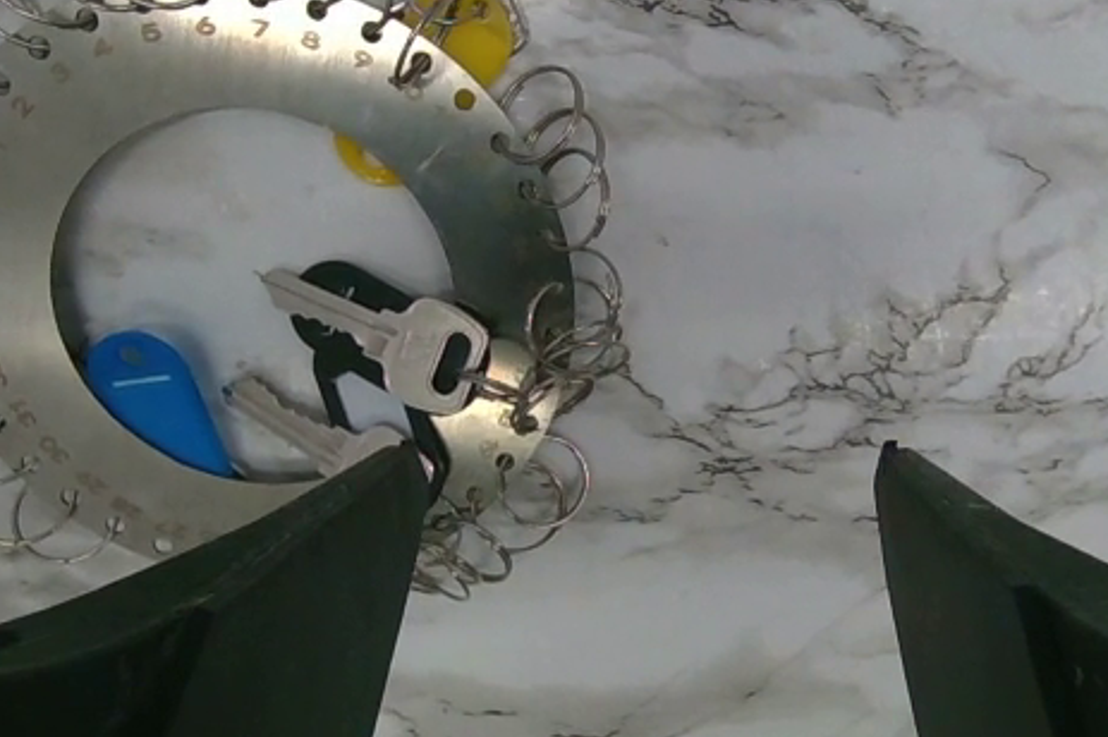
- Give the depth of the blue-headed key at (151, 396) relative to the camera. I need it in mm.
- 210 millimetres
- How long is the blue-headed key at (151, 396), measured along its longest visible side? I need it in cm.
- 4.1 centimetres
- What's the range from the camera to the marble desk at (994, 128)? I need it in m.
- 0.218 metres
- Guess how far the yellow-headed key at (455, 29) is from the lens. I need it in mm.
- 197 millimetres
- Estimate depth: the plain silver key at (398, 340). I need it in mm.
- 212 millimetres
